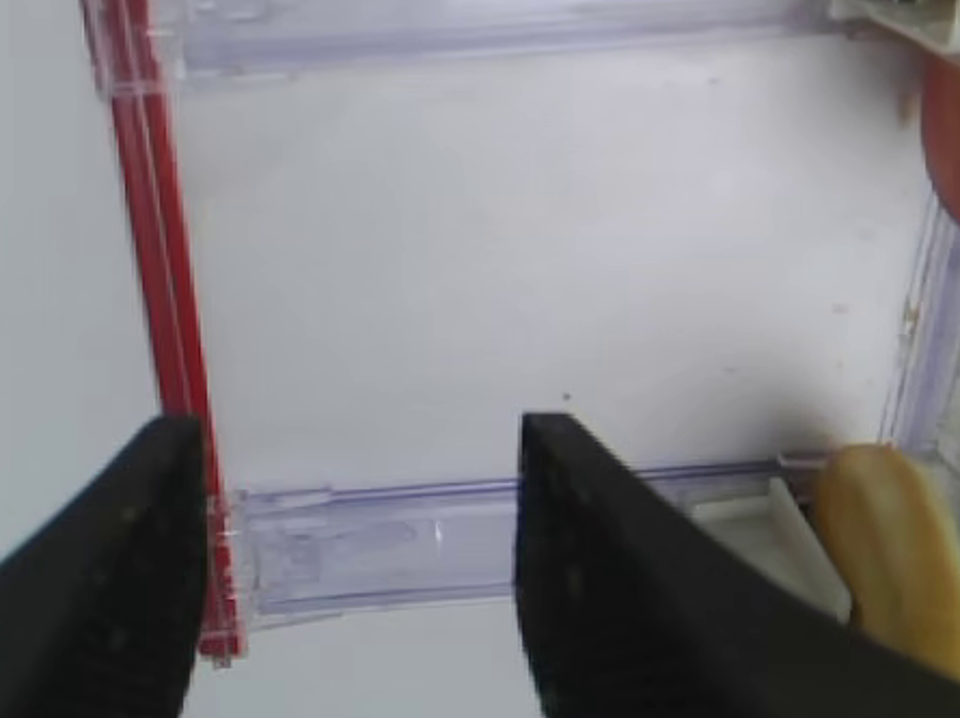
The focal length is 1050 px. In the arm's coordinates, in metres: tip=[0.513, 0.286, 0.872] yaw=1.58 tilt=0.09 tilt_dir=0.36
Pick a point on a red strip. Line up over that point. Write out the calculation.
Red strip: at (149, 195)
Going straight down, the gripper lands at: (340, 167)
Error right in the image ≈ -0.038 m
Error up in the image ≈ -0.006 m
Image right, in the arm's axes = (cos(yaw), sin(yaw)) = (cos(1.58), sin(1.58)) = (-0.009, 1.000)
Image up, in the arm's axes = (-sin(yaw), cos(yaw)) = (-1.000, -0.009)
Move = error right × image right + error up × image up = -0.038 × (-0.009, 1.000) + (-0.006) × (-1.000, -0.009) = (0.006, -0.038) m
Target = tip + move = (0.513, 0.286) + (0.006, -0.038) = (0.519, 0.248) m
Length of the move = √(0.006² + (-0.038)²) = 0.038 m
Lined up before moving (within 0.02 m)? 0.038 ≥ 0.02, so no
